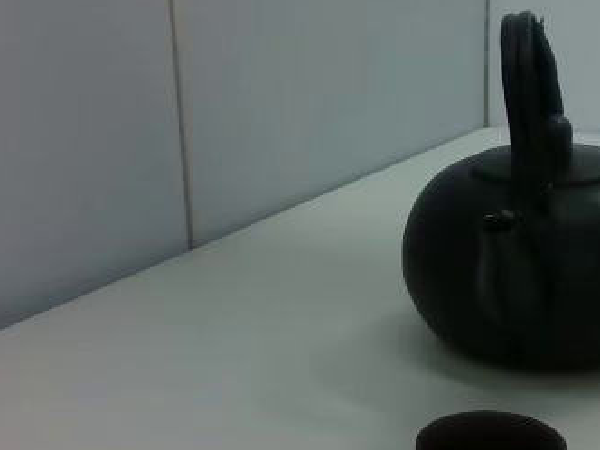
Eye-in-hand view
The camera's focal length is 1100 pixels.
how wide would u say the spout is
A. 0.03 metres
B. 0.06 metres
A
